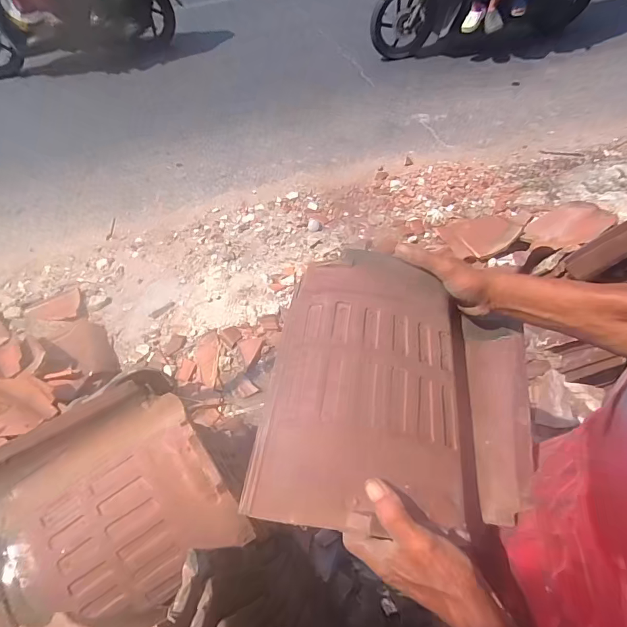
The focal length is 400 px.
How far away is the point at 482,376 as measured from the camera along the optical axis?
0.528 m

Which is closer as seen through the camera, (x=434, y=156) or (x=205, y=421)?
(x=205, y=421)

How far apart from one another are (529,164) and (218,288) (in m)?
1.892

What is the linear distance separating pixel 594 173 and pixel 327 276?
238.5cm

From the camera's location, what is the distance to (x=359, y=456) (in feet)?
1.278

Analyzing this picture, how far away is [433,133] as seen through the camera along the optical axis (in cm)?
257.2

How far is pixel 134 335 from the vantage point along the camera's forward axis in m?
1.659

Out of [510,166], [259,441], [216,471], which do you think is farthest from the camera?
[510,166]

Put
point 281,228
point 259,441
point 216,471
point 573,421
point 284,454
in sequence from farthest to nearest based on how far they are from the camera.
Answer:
point 281,228, point 573,421, point 216,471, point 259,441, point 284,454

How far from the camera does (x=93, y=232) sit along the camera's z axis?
6.997 feet

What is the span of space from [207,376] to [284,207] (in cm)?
109.5

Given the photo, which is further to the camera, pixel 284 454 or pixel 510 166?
pixel 510 166

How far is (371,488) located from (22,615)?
501 mm

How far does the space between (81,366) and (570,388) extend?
71.64 inches

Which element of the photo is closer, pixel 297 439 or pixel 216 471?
pixel 297 439

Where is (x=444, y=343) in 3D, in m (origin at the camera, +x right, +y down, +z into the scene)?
(0.158, 0.036, 0.482)

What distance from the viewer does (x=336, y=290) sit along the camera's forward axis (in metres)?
0.478

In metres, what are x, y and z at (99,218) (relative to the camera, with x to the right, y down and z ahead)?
(-1.180, -0.524, 2.194)

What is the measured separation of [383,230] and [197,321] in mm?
973

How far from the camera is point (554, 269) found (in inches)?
53.00

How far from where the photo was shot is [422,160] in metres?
2.340

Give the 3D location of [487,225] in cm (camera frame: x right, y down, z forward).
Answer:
(81.5, -41.3, 187.2)

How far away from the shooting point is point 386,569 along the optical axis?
0.366 m
